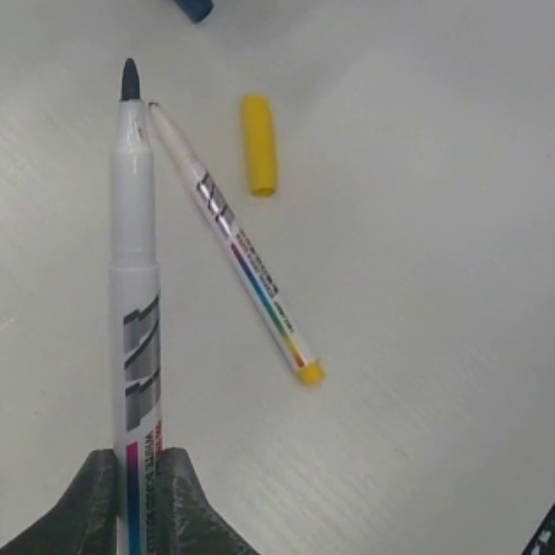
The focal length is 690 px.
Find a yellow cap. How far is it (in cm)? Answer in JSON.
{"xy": [253, 108], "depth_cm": 28.6}
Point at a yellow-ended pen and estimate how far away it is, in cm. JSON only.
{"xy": [202, 188], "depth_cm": 27.3}
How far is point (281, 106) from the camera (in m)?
0.300
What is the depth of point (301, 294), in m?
0.284
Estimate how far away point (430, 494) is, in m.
0.282
